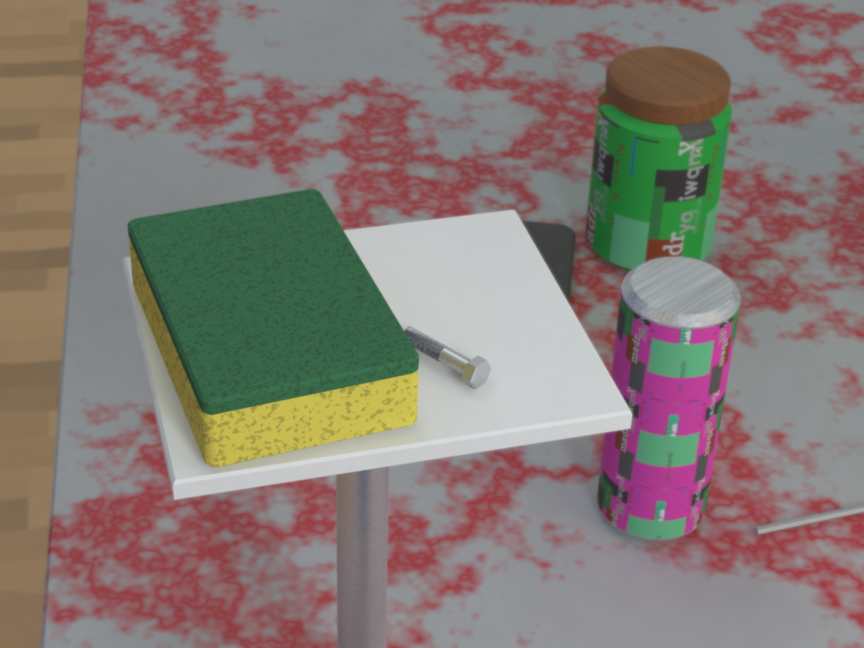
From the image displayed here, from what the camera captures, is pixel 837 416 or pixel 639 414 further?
pixel 837 416

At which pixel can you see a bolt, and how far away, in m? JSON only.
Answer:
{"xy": [451, 358], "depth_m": 0.556}

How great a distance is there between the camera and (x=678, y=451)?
77.4 centimetres

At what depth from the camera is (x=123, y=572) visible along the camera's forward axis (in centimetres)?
78.4

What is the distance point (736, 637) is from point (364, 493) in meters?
0.235

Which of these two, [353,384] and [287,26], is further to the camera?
[287,26]

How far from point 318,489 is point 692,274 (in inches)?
8.49

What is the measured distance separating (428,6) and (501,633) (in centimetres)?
64.4

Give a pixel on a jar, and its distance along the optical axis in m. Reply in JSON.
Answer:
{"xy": [658, 156], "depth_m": 0.942}

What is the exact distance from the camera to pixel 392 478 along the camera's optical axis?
84.3 centimetres

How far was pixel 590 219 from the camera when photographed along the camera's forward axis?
100.1cm

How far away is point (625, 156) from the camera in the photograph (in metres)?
0.951

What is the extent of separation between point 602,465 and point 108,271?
33.5cm

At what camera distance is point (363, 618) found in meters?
0.648

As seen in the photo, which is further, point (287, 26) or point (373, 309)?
point (287, 26)

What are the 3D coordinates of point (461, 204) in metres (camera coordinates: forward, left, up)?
(1.052, -0.018, 0.074)

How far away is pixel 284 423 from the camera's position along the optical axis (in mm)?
516

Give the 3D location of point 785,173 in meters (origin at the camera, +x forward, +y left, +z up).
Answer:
(1.094, -0.229, 0.098)

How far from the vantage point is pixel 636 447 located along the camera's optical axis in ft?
2.552
